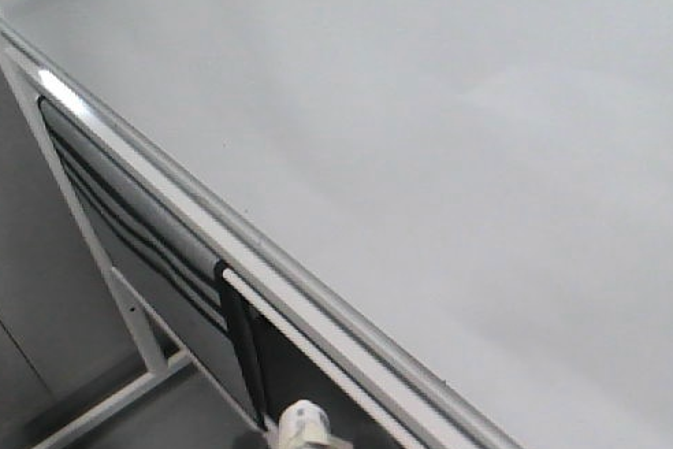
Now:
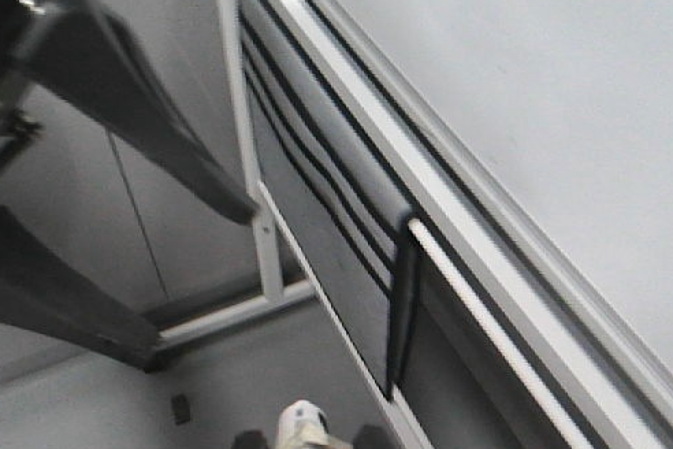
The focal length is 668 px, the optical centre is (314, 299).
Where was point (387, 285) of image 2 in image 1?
[225, 327]
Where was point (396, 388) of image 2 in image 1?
[267, 418]
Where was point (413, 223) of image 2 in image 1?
[225, 272]
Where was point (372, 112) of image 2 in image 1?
[166, 191]
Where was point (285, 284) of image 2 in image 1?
[166, 355]
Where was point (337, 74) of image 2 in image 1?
[132, 165]
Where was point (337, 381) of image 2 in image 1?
[237, 433]
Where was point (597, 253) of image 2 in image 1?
[323, 264]
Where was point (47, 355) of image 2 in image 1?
out of view
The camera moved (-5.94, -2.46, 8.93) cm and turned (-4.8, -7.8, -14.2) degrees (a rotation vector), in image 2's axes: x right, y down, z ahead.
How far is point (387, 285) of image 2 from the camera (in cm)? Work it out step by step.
Match in image 1: (225, 327)
Lens distortion: small
With the camera's turn undone = (225, 327) rotated by (4.8, 7.8, 14.2) degrees = (318, 260)
Shift in x = 318 - 387 = -69 px
Pixels from centre = 318 - 314 = 4 px
Depth = (focal length * move right - pixels from centre * move ahead) / shift = (668 * (-5.94) - 4 * 8.93) / (-69) = (-3967.92 - 35.72) / (-69) = -4003.64 / (-69) = 58.0 cm
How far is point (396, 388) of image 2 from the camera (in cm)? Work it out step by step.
Match in image 1: (267, 418)
Lens distortion: small
With the camera's turn undone = (267, 418) rotated by (4.8, 7.8, 14.2) degrees = (337, 357)
Shift in x = 337 - 396 = -59 px
Pixels from centre = 337 - 314 = 23 px
Depth = (focal length * move right - pixels from centre * move ahead) / shift = (668 * (-5.94) - 23 * 8.93) / (-59) = (-3967.92 - 205.39) / (-59) = -4173.31 / (-59) = 70.7 cm
